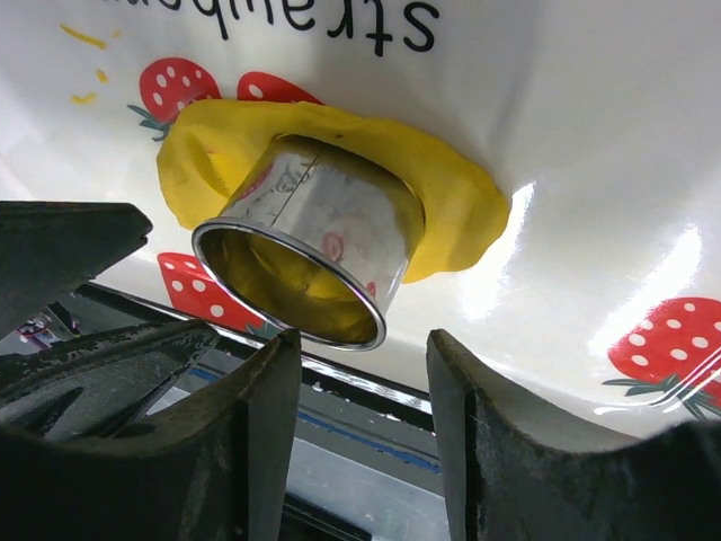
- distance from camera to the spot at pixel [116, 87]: 16.1 centimeters
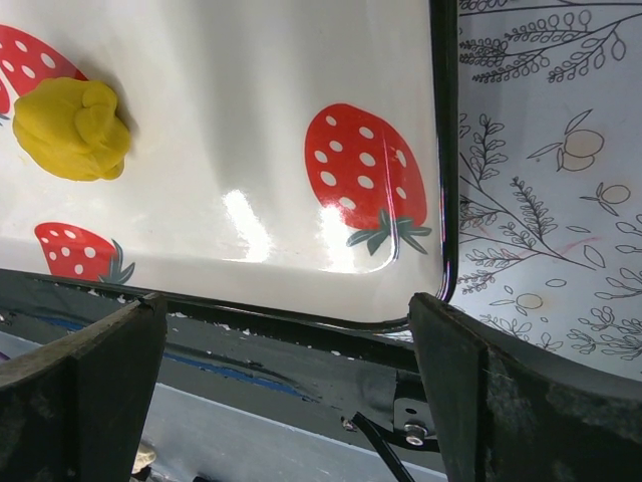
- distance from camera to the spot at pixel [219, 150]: 16.8 centimeters
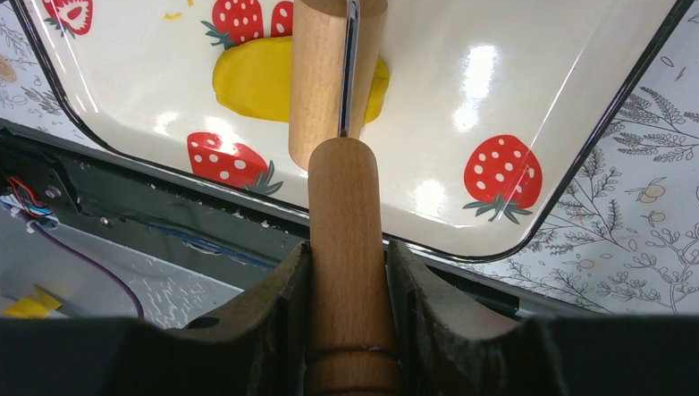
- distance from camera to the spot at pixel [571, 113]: 19.7 centimeters
